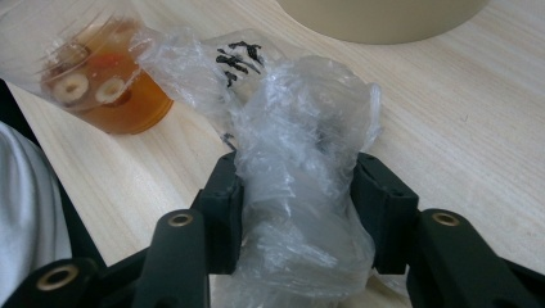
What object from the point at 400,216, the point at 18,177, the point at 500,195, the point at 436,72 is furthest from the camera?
the point at 18,177

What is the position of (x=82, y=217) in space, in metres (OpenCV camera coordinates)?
(-0.087, 0.029, 0.128)

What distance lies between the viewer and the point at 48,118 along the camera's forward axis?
0.154 m

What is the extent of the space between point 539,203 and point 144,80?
0.528ft

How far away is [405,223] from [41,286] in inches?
3.10

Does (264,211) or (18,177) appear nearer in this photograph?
(264,211)

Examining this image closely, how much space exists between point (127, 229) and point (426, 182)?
5.10 inches

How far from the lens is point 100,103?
0.114 m

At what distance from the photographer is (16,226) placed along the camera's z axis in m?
0.165

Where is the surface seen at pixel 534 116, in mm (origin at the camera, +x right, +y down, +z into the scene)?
(114, -16, 121)

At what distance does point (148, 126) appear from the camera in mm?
140

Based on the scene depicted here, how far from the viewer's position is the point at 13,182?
181mm

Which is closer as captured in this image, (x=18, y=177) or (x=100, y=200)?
(x=100, y=200)

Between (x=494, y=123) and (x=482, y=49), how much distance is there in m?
0.042

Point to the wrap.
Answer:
(302, 186)

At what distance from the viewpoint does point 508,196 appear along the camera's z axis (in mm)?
109

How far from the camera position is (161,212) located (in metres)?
0.124

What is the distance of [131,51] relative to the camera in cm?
11.5
